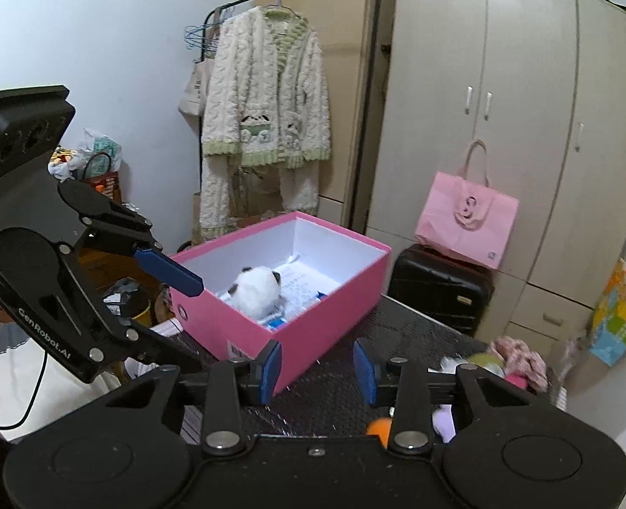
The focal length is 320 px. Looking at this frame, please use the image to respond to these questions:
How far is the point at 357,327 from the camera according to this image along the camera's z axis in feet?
1.646

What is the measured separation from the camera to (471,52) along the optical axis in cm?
87.2

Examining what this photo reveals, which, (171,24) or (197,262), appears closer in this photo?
(197,262)

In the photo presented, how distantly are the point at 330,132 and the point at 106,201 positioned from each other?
4.320 feet

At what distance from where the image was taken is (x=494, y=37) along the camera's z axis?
80.0cm

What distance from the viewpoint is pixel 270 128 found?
1.141 metres

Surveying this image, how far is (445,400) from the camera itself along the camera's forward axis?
3.21 inches

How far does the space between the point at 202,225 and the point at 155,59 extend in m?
0.919

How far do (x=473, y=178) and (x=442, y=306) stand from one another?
18.86 inches

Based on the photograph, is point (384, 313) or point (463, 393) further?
point (384, 313)

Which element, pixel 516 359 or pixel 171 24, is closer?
pixel 516 359

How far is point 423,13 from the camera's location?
2.949 ft

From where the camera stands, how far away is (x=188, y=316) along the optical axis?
1.359 feet

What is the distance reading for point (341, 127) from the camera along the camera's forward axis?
136.6 cm

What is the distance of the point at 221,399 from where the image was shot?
0.071 metres

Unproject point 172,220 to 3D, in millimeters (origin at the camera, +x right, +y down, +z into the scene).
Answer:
(-798, -202, 1691)

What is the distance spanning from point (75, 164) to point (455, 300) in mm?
1535

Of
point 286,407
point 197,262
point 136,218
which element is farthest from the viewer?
point 197,262

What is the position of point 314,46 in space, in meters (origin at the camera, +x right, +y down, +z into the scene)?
(0.004, -0.874, 1.132)

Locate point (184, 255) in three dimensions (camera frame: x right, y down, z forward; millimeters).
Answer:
(-181, 0, 427)

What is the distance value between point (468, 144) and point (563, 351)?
88.5 centimetres

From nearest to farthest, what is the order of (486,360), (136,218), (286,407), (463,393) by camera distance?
(463,393) < (136,218) < (286,407) < (486,360)

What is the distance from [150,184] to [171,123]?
13.38 inches
